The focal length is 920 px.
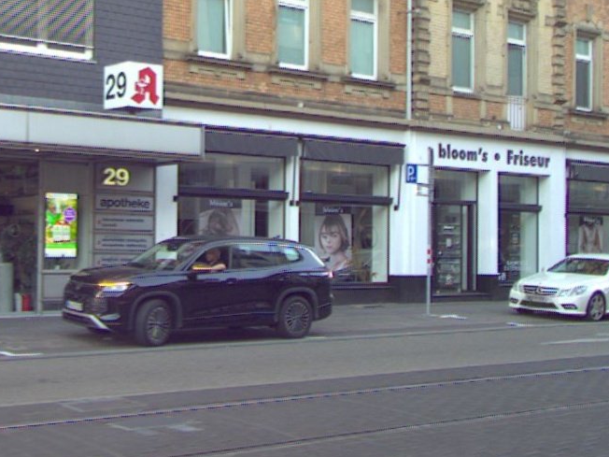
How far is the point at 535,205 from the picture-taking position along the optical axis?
27.9 metres

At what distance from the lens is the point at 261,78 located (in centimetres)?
2097

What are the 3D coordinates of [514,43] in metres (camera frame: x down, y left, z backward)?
(-4.90, -5.57, -27.23)

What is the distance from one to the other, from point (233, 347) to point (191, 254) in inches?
116

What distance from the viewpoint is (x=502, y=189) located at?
31.9 m

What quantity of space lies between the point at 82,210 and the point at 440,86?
35.3 feet

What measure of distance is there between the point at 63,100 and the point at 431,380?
10317 millimetres

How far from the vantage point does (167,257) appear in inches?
628

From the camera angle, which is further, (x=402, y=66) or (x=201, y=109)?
(x=402, y=66)

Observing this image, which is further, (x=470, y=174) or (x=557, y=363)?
(x=470, y=174)

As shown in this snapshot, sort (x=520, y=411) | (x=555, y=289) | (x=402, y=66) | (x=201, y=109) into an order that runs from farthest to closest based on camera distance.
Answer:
1. (x=402, y=66)
2. (x=555, y=289)
3. (x=201, y=109)
4. (x=520, y=411)

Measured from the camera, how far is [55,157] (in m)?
18.0

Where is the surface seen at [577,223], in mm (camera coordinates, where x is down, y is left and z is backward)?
(-146, -7953, -30207)

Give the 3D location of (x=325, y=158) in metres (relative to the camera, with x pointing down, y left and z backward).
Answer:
(-1.65, -0.43, -23.32)

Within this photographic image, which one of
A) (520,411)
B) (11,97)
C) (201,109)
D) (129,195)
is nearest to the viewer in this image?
(520,411)

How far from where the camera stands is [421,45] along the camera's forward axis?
24.2m

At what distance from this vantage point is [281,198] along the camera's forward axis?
2152 centimetres

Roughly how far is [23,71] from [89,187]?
2.57 metres

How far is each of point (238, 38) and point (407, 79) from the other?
537 cm

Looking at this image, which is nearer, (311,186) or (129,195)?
(129,195)

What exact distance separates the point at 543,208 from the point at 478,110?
377 centimetres

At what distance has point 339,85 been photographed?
22684 millimetres

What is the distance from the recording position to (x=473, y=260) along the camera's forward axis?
2616cm
